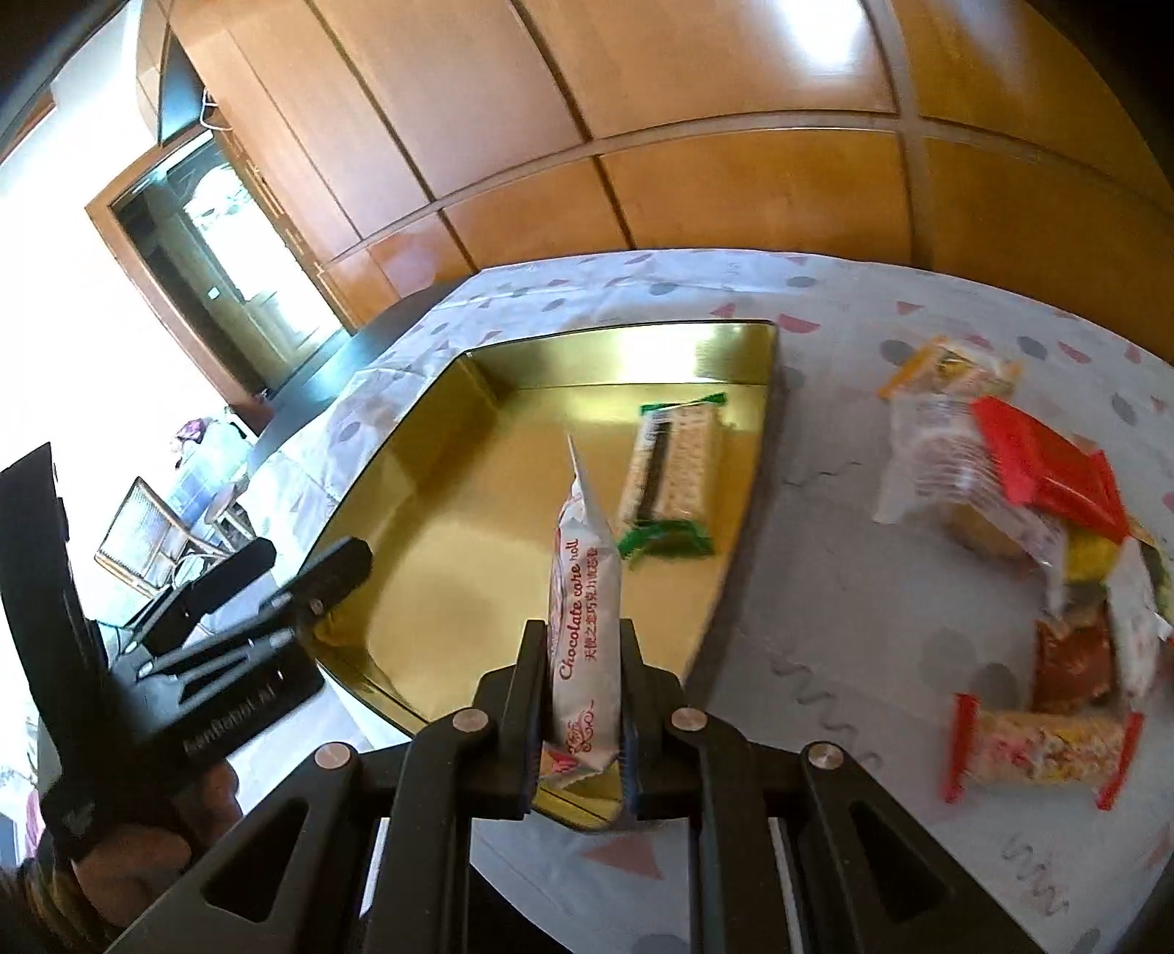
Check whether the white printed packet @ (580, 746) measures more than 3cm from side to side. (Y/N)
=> N
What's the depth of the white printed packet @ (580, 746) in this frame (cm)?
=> about 8.6cm
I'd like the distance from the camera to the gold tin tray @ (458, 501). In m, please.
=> about 0.330m
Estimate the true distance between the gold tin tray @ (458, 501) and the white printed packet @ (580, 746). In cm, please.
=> about 26.5cm
